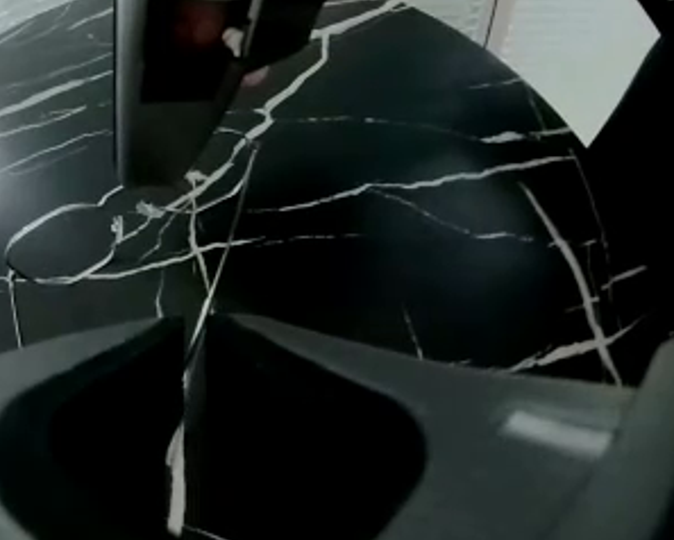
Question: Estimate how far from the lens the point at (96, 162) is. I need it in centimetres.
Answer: ~17.0 cm

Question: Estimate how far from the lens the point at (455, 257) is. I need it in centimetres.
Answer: ~16.5 cm

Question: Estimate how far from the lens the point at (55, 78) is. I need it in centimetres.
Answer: ~19.9 cm

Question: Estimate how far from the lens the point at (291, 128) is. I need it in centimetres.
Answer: ~18.6 cm

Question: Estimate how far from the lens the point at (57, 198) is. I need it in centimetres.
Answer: ~15.8 cm

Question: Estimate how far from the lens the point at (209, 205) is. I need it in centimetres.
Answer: ~16.6 cm

